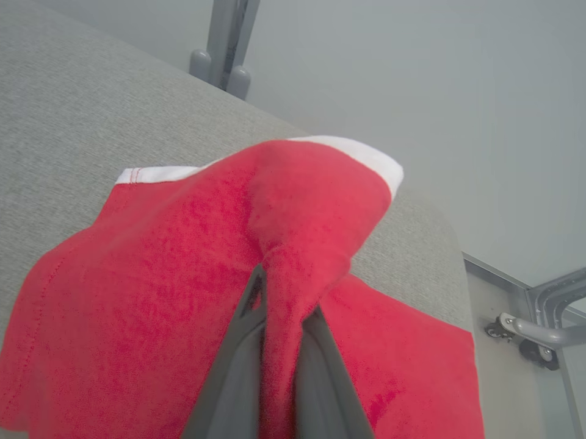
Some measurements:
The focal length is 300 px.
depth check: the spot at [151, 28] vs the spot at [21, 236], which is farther The spot at [151, 28]
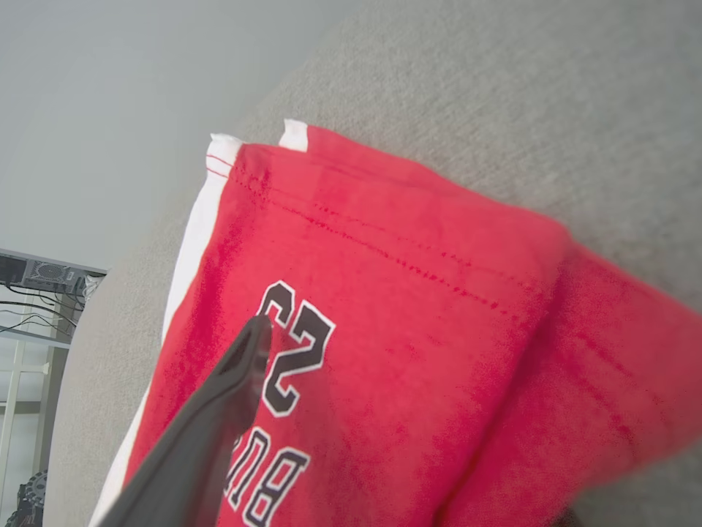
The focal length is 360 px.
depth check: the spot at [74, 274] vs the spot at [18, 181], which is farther The spot at [74, 274]
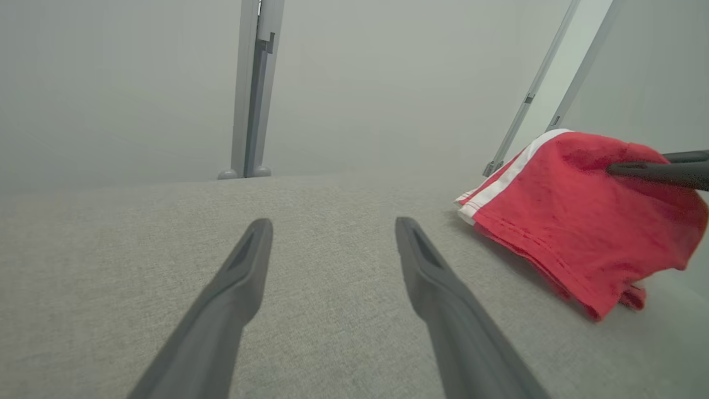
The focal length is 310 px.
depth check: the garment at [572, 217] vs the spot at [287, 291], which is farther The garment at [572, 217]
